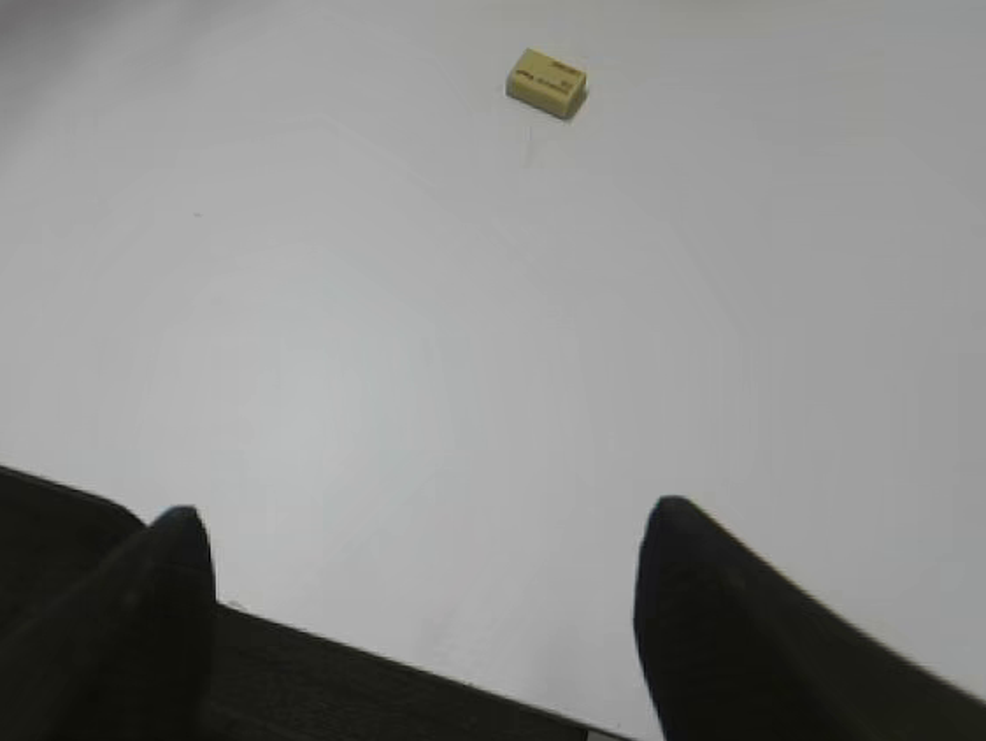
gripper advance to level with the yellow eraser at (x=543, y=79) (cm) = 32
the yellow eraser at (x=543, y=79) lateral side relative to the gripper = right
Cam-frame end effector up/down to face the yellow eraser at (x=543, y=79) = up
